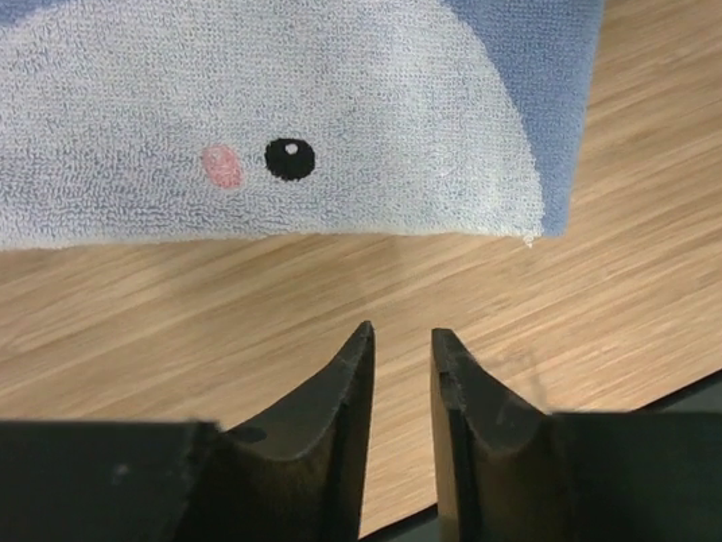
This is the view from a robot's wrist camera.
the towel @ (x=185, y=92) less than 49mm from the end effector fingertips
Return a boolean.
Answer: False
